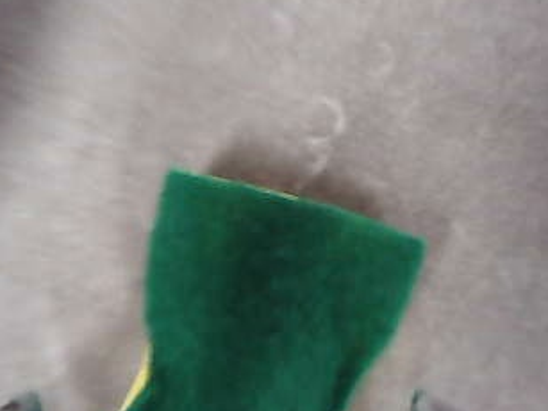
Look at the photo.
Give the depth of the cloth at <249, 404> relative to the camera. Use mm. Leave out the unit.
197
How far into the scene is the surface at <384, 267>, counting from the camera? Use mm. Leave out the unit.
200
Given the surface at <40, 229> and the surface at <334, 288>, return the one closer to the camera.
surface at <334, 288>
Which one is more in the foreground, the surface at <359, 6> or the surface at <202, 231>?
surface at <202, 231>
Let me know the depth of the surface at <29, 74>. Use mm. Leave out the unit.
247
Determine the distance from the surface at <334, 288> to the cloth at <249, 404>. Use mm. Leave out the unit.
36
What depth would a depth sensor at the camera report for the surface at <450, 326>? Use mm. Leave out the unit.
232
